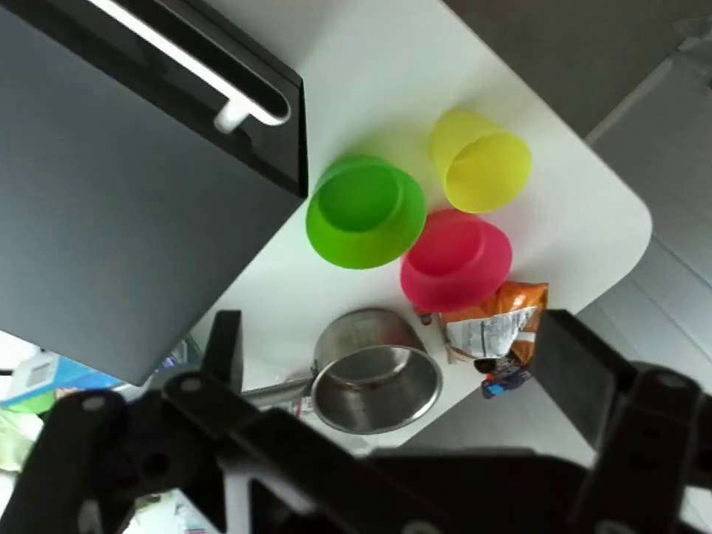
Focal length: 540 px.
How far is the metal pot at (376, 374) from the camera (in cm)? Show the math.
Actual size ≈ 13.7 cm
Edges: (316, 347), (382, 432)
Apparent size = sqrt((382 - 316)^2 + (432 - 347)^2) = 108 px
Distance from the camera = focal length * actual size / apparent size = 540 * 13.7 / 108 = 68.5 cm
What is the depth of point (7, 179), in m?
0.31
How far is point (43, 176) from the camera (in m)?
0.31
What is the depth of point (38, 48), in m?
0.27
